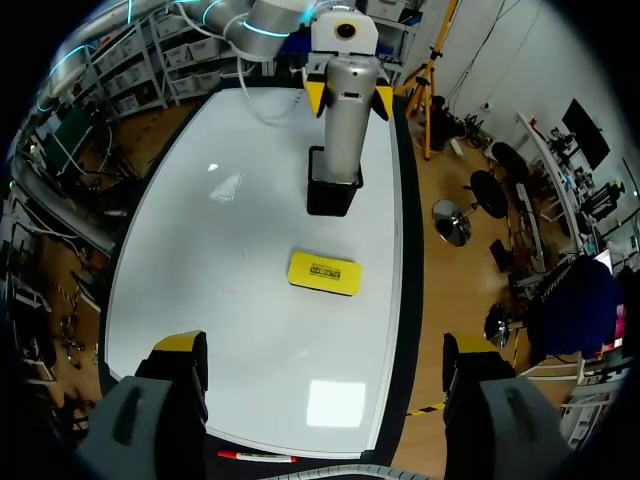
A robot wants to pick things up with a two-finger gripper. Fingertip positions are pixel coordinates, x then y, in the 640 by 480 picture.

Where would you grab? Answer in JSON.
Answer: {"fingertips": [[320, 298], [328, 255]]}

